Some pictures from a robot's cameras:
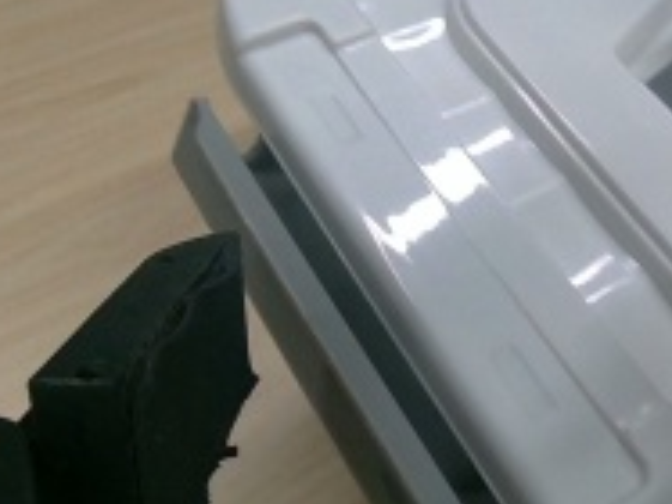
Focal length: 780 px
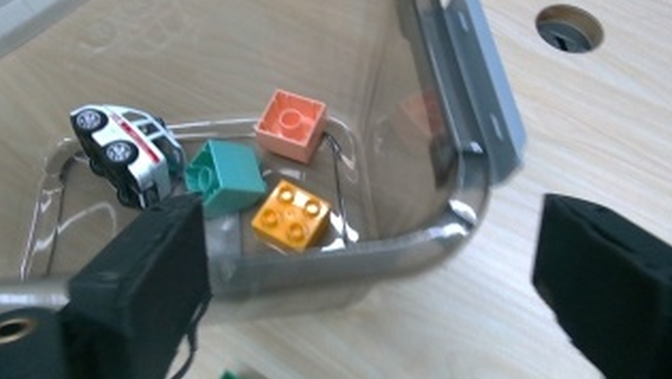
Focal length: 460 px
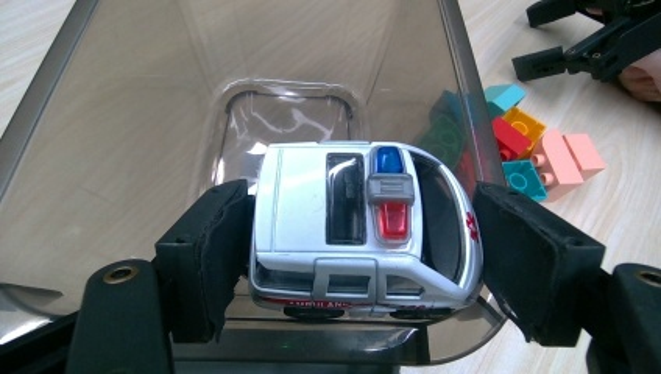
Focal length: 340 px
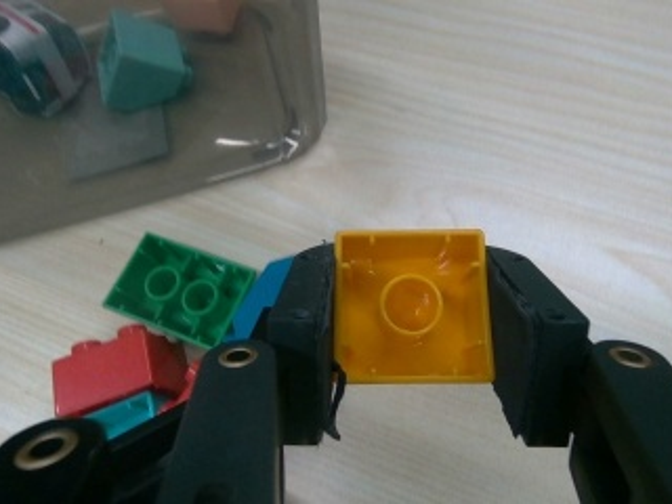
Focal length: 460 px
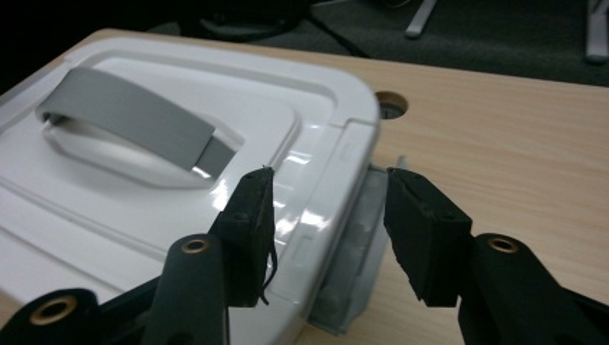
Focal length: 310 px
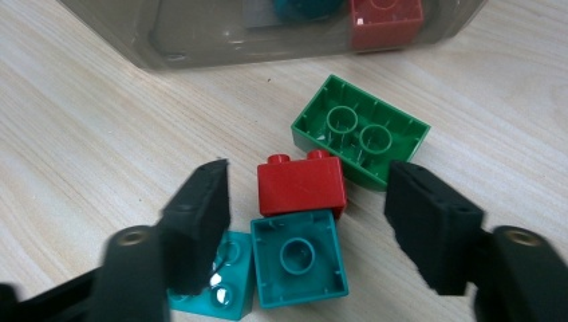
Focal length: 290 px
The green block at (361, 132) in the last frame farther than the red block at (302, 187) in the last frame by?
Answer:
2.1 cm
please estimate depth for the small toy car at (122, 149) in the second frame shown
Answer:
23.4 cm
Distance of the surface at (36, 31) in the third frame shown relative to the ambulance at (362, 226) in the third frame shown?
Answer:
38.5 cm
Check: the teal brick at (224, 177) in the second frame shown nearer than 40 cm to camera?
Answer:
yes
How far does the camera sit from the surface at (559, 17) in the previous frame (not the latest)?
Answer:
150.6 cm
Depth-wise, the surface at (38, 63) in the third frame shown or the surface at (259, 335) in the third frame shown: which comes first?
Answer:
the surface at (259, 335) in the third frame shown
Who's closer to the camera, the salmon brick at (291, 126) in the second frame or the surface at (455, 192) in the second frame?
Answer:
the surface at (455, 192) in the second frame
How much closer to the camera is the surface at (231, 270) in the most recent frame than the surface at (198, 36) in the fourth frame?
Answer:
13.4 cm
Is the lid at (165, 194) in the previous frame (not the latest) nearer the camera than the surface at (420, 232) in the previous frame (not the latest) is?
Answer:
no
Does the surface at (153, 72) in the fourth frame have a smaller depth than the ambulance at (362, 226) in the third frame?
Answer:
no
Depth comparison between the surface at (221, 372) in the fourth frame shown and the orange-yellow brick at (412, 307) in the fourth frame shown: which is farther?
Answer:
the orange-yellow brick at (412, 307) in the fourth frame shown
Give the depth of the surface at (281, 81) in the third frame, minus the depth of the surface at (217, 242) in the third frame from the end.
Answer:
9.0 cm
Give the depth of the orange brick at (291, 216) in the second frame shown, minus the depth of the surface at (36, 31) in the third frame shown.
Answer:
-6.0 cm
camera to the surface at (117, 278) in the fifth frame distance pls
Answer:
12.8 cm
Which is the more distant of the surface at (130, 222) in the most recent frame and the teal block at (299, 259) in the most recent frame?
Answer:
the surface at (130, 222) in the most recent frame
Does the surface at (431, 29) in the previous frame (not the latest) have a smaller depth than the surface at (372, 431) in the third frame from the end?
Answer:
no
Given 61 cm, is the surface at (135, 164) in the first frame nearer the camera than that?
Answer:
yes
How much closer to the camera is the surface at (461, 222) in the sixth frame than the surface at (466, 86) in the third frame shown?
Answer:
7.0 cm
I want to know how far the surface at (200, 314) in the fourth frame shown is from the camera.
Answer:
16.4 cm
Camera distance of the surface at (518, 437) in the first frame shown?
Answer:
8.7 cm
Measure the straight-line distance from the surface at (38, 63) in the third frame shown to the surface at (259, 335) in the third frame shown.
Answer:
34.1 cm
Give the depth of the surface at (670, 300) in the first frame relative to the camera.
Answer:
10.9 cm
